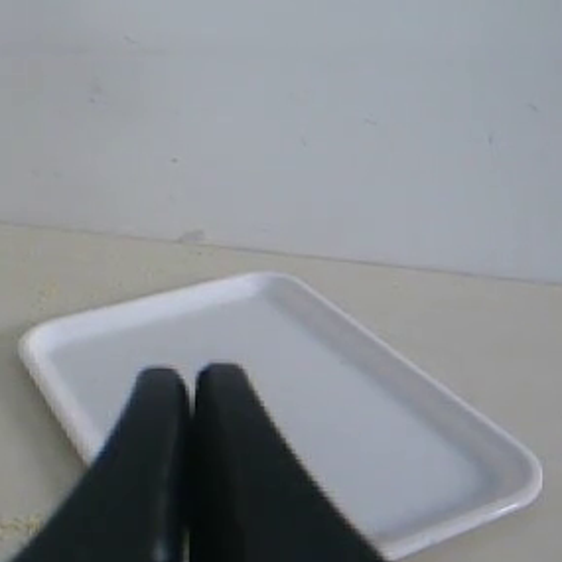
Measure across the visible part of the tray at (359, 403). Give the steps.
Real size ≈ 29.5 cm
Edge pixels: (46, 321), (541, 485)
Size in pixels = √((541 - 46)² + (485 - 321)²) = 521 px
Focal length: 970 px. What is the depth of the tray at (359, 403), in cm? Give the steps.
Distance from the camera = focal length × real size / size in pixels = 970 × 29.5 / 521 = 54.9 cm
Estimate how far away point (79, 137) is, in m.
0.72
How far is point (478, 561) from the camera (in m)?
0.42
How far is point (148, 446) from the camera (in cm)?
9.4
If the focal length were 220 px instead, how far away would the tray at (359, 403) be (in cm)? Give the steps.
Distance from the camera = focal length × real size / size in pixels = 220 × 29.5 / 521 = 12.5 cm
